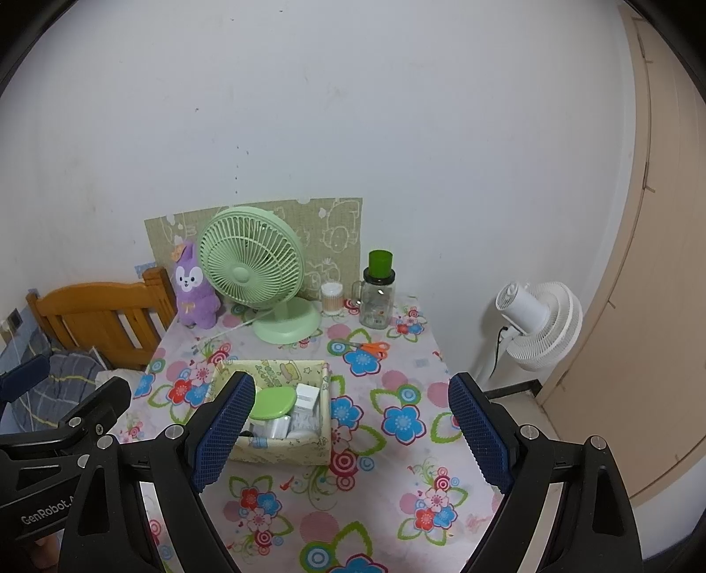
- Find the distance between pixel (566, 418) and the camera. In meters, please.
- 0.98 meters
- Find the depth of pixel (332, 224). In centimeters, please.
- 65 centimeters
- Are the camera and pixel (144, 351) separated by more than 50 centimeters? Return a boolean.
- true
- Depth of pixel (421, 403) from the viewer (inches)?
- 19 inches
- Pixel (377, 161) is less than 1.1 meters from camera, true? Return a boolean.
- true
